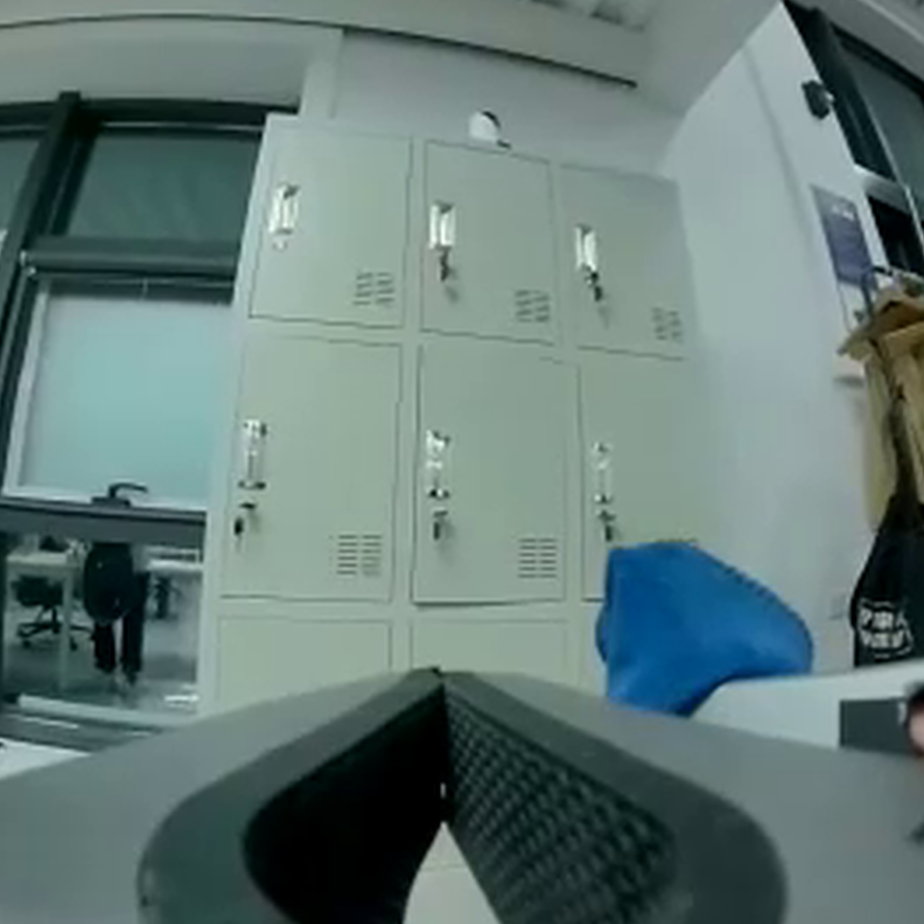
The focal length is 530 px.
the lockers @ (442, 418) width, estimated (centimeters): 26.8
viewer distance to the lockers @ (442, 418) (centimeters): 87.9
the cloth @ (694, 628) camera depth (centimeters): 13.5
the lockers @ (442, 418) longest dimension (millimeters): 442
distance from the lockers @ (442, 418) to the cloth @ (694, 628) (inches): 29.4
